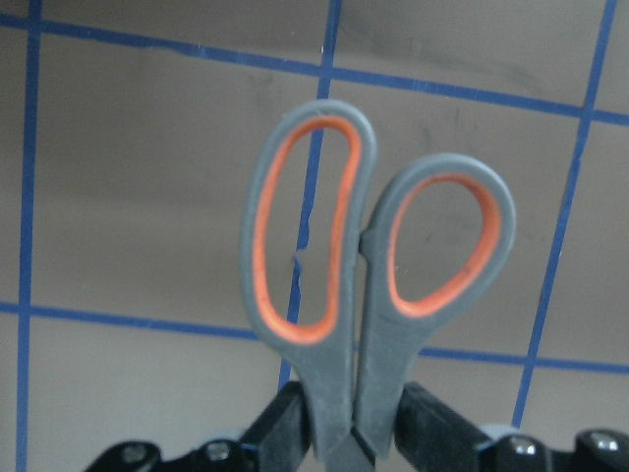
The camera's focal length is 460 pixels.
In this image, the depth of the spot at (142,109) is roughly 0.383 m.
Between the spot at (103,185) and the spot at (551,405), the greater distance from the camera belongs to the spot at (551,405).
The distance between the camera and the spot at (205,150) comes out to 0.393 m.
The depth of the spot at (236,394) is 0.435 m.
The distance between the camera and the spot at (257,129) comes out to 0.393 m.
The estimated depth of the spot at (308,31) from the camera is 0.382 m.
